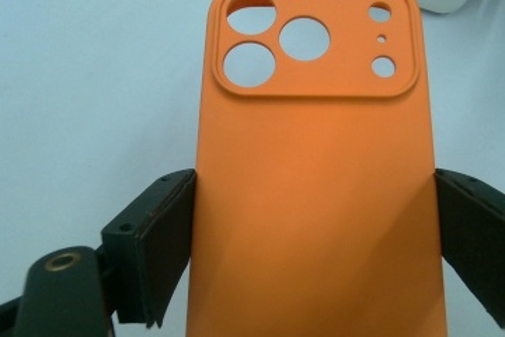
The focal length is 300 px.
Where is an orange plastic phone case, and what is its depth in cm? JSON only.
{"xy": [316, 256], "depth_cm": 7.8}
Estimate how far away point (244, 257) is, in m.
0.08
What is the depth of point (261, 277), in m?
0.08
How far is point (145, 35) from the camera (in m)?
0.26
